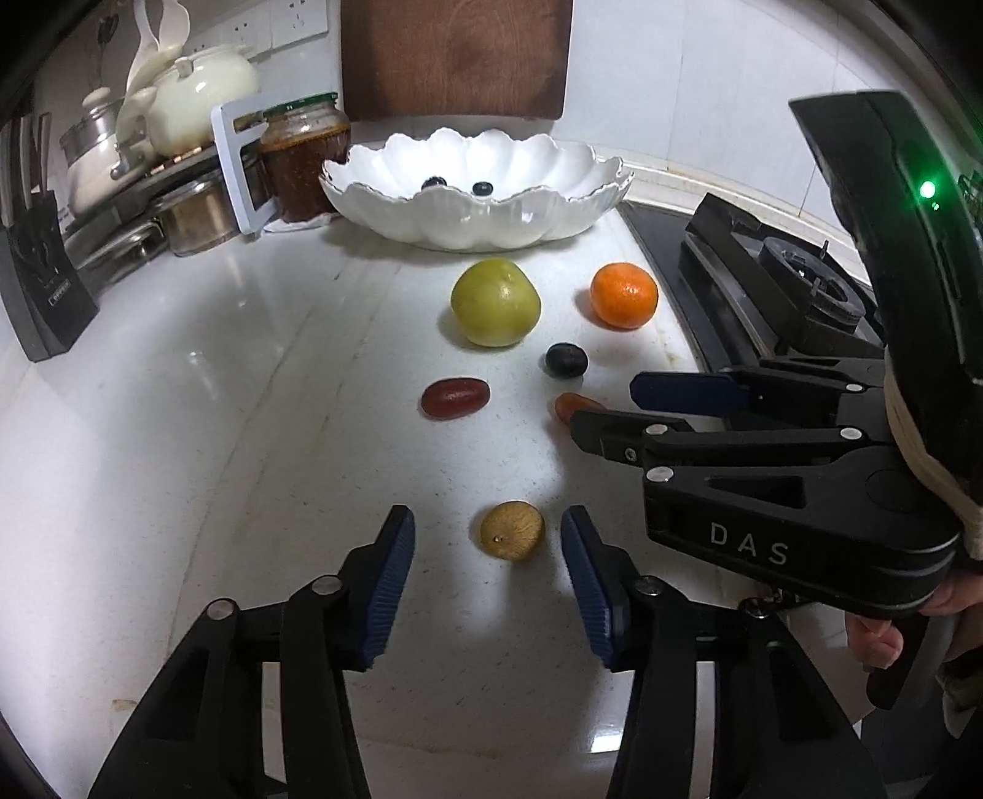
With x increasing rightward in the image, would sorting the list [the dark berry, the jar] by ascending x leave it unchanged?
No

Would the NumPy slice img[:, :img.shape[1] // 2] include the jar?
Yes

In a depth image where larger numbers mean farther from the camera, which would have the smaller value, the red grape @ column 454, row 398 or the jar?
The red grape

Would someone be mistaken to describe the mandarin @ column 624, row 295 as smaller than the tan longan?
Yes

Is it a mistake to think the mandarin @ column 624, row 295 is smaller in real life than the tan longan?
Yes

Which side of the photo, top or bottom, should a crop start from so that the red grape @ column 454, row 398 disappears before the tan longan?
Top

